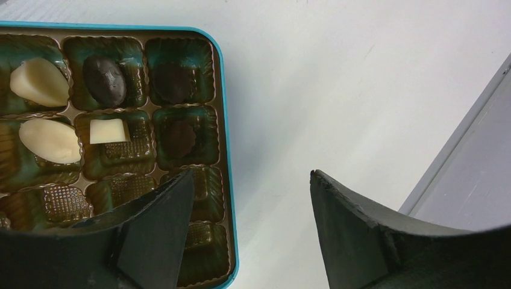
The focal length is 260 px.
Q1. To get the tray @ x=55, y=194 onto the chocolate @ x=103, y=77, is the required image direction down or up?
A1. up

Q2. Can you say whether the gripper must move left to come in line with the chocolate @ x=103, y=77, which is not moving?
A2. yes

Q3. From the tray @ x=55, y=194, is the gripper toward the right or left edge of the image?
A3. right

